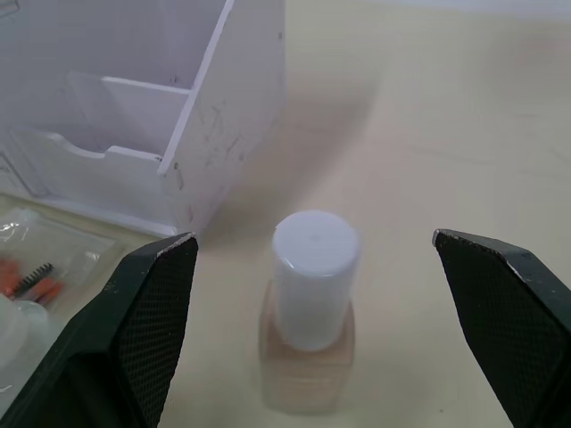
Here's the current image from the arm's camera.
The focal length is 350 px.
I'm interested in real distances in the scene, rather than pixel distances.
Please estimate how far pixel (343, 132) lies from pixel (279, 36). It comes to 97 millimeters.
Depth reading at pixel (230, 29)? Roughly 199 millimeters.
When you look at this photo, can you tell me which of the two, pixel (279, 36) or pixel (343, 398), is positioned farther away from the camera that took it? It's pixel (279, 36).
